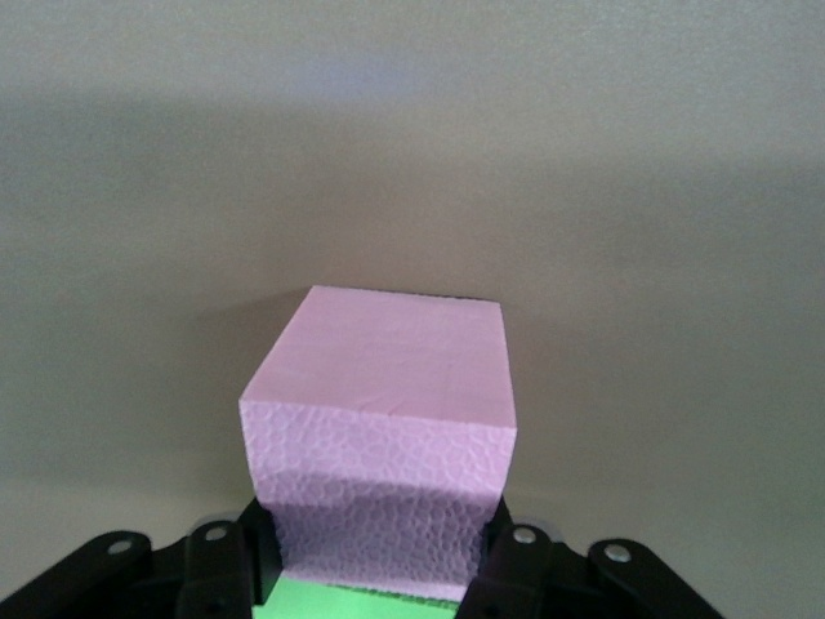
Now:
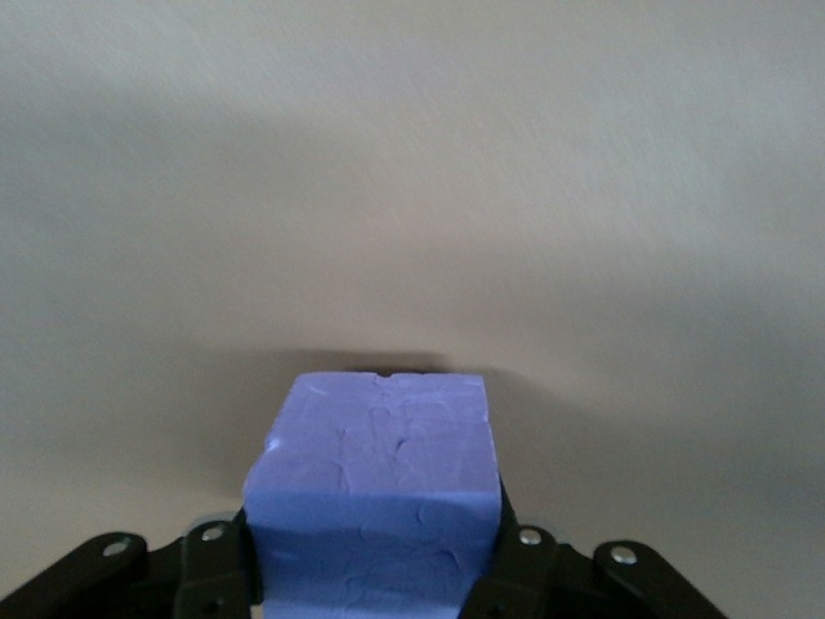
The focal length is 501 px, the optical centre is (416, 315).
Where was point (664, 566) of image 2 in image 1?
on the gripper
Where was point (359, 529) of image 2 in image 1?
moved
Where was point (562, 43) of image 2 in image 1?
out of view
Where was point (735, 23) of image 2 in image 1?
out of view
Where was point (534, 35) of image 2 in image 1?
out of view
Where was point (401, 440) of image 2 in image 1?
moved
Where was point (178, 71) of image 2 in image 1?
out of view
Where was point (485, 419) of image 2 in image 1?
moved
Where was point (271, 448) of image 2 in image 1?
moved
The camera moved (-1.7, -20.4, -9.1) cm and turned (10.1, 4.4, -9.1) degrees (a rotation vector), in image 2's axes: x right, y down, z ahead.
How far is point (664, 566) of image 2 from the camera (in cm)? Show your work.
Same point in image 1: it moves with the camera, so can't triangulate
Depth ≈ 10.3 cm
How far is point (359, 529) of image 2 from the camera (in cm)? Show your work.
Same point in image 1: it moved, so can't triangulate
Depth ≈ 11.0 cm
